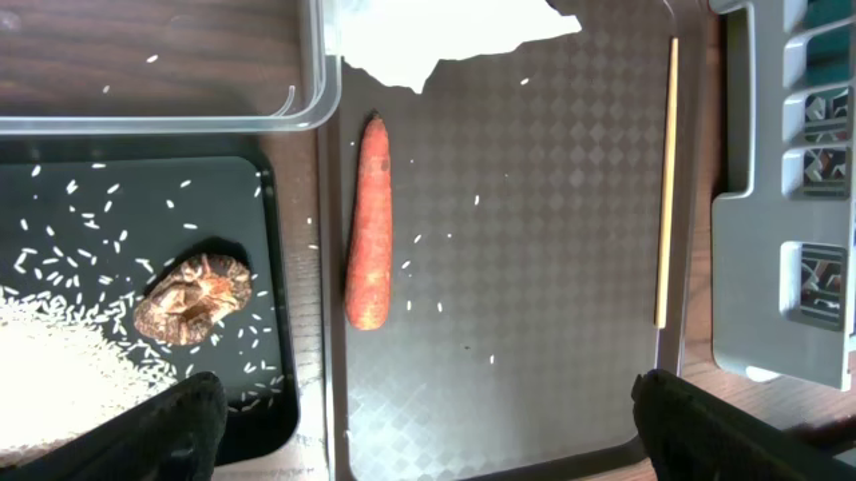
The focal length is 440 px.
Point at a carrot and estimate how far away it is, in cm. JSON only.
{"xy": [369, 262], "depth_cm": 27.6}
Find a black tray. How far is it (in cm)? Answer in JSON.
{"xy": [479, 389], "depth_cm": 33.5}
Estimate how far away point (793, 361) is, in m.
0.343
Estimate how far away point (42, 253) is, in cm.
23.8
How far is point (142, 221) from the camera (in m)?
0.251
